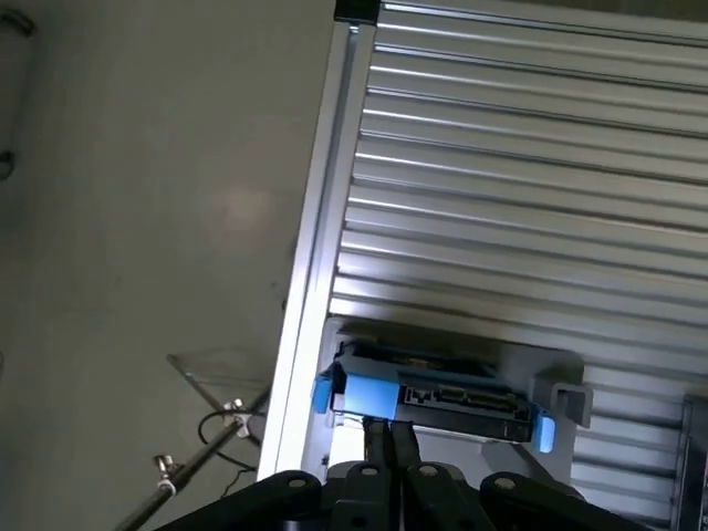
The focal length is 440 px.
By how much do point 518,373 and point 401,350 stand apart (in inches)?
3.98

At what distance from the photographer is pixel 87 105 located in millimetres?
1333

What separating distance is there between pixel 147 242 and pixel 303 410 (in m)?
1.09

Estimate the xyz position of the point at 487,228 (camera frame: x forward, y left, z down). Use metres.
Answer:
(0.370, -0.114, -0.036)

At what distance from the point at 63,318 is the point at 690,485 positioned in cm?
147.4

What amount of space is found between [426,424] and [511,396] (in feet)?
0.16

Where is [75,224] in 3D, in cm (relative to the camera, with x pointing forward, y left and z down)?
(130.6, 84.0, -14.1)

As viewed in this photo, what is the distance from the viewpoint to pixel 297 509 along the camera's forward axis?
0.315 feet

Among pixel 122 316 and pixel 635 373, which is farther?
pixel 122 316

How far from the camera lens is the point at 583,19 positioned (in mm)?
373

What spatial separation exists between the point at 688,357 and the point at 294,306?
33.0 cm

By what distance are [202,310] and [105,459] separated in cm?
51.9

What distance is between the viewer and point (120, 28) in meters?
1.34

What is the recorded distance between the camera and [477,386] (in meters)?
0.24

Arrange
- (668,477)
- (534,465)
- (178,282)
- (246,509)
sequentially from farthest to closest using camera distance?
(178,282) → (668,477) → (534,465) → (246,509)

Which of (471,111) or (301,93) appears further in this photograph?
(301,93)

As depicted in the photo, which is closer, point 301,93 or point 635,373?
point 635,373

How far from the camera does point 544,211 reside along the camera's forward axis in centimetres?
36.8

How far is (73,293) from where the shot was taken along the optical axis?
1.29m

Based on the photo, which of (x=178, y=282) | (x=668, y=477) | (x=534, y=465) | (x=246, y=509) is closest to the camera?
(x=246, y=509)

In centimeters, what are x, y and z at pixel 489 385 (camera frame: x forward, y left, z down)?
(24.1, -7.6, 6.4)

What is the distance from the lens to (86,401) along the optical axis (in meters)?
1.26

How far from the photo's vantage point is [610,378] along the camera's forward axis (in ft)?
1.17
